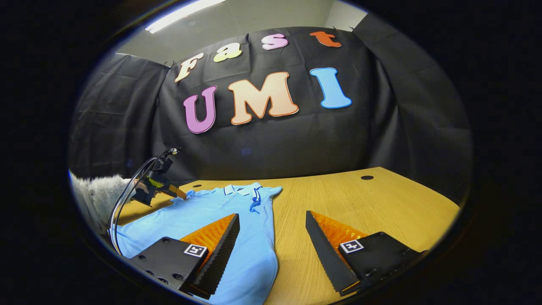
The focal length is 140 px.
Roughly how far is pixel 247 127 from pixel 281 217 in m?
0.54

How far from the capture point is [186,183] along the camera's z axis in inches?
32.17

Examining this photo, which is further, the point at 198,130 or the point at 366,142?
the point at 198,130

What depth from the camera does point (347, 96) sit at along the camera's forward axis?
0.54 m

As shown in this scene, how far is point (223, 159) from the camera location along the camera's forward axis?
755 millimetres

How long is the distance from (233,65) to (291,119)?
0.58 meters

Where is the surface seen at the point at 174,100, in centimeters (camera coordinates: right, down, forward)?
(-73.5, -48.3, 73.4)

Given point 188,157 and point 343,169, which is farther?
point 188,157

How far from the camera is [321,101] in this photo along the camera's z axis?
57.9cm

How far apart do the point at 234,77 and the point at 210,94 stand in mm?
187

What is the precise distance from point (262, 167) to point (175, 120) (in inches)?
28.78

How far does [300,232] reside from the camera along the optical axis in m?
0.23

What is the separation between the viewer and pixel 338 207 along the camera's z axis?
297 millimetres

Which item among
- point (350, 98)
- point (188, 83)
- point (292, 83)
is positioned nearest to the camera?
point (350, 98)

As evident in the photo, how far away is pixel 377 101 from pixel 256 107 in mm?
695

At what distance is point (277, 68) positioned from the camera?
61.1 cm

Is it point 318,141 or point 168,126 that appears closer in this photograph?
point 318,141

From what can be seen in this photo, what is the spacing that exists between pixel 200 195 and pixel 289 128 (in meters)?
0.54

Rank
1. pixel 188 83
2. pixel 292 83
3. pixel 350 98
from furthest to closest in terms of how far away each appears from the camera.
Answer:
pixel 188 83, pixel 292 83, pixel 350 98

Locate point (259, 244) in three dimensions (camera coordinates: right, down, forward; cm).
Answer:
(-2.2, 19.2, 20.5)

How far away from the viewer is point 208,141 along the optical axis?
0.74m

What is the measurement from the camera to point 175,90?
724mm

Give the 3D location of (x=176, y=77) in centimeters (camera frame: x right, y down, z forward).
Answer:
(-80.1, -75.4, 71.2)
